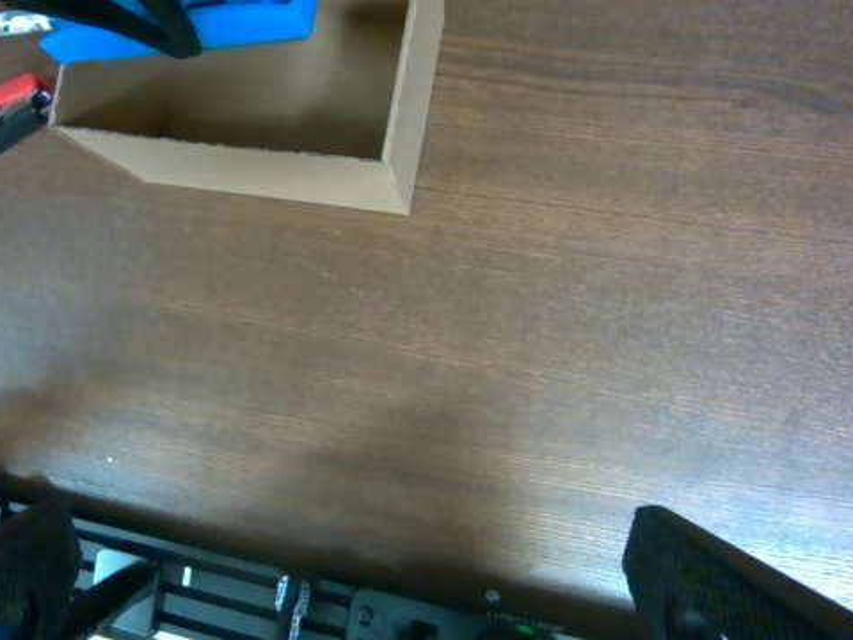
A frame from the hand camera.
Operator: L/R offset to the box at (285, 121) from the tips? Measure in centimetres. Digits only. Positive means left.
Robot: 5.0
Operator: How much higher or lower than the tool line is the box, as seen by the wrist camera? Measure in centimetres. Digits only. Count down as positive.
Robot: -3.0
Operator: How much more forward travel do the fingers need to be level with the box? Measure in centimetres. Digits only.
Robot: 34.5
